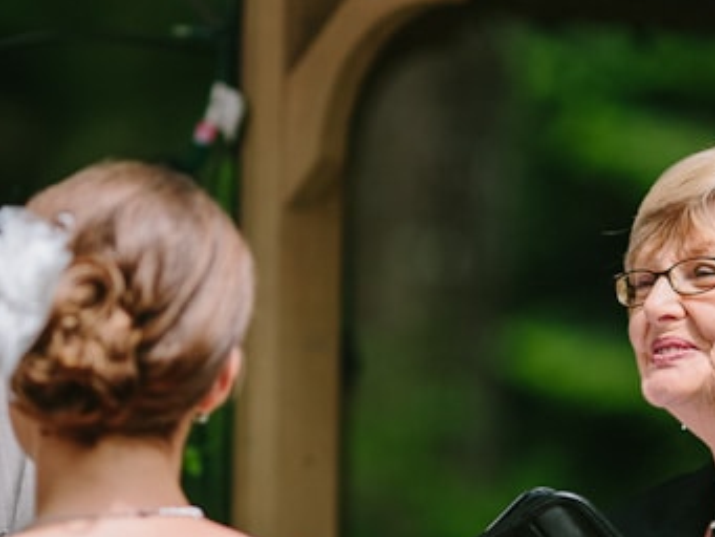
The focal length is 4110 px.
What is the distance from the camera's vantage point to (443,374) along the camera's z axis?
19.8 m

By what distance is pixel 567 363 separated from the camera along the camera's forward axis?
17832mm

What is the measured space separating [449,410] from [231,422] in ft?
36.4

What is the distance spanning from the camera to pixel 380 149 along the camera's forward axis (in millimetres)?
19978

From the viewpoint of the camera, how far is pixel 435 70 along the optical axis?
63.6 ft

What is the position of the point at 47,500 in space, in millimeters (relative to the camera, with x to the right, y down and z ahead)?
(-288, 215, 3808)

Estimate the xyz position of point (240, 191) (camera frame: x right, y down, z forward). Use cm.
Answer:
(-24, -16, 833)

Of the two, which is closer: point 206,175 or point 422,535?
point 206,175

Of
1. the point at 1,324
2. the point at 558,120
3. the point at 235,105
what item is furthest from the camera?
the point at 558,120

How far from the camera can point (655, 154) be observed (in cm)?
1740

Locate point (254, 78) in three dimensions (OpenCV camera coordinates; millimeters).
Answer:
(-205, -379, 8215)

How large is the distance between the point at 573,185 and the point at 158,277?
51.0 feet

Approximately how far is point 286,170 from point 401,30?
19.0 inches

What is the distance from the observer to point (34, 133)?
19.5m

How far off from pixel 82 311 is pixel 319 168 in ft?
14.6

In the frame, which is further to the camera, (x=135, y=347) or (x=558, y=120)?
(x=558, y=120)

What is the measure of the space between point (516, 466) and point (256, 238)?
35.0 feet

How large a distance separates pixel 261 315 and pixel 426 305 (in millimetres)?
11903

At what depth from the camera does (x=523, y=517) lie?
507 centimetres

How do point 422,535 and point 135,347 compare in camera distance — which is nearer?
point 135,347

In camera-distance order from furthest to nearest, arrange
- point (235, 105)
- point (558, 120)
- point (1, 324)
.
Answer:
point (558, 120) → point (235, 105) → point (1, 324)

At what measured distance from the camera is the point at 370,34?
7.97 meters

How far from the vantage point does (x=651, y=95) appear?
17970 mm
